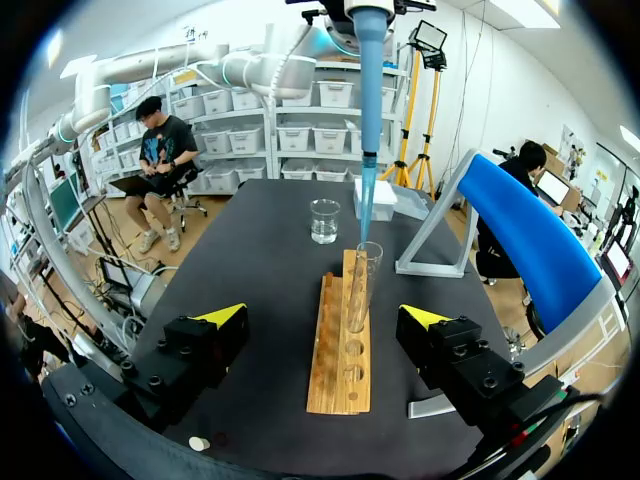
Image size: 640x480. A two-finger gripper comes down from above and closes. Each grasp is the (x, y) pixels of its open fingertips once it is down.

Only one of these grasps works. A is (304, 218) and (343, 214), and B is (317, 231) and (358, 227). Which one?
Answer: A

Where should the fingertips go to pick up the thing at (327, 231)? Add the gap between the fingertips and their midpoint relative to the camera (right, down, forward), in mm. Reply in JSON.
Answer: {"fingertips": [[305, 217], [343, 218]], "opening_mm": 84, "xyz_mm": [1, -34, 464]}

